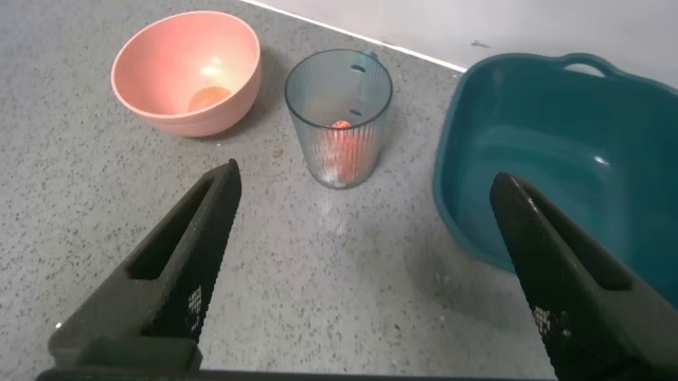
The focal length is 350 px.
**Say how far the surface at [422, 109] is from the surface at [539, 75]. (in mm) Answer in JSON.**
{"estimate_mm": 117}

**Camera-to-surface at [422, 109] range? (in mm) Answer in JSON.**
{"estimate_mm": 389}

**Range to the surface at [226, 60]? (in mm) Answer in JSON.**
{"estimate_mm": 386}

